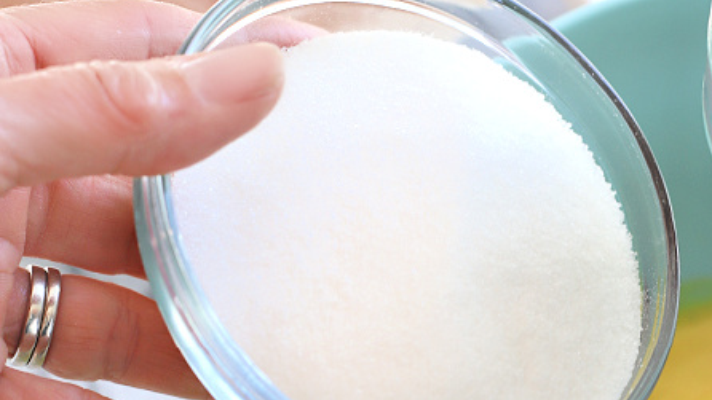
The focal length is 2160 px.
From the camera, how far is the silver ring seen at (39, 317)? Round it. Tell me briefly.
About 44 centimeters from the camera.
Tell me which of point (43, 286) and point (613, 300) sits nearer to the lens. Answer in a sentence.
Point (613, 300) is in front.
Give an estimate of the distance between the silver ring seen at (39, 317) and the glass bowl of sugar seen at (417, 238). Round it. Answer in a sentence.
It's about 10 centimeters.
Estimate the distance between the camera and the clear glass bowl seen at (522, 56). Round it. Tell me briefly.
Estimated at 41 centimeters.
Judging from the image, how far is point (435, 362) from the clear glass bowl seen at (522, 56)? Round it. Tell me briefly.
roughly 8 centimeters
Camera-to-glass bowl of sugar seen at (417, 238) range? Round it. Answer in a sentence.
The camera is 37 centimeters from the glass bowl of sugar seen at (417, 238).
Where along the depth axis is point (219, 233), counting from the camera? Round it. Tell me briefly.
37 centimeters from the camera.
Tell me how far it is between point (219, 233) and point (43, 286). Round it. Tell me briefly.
Approximately 8 centimeters.
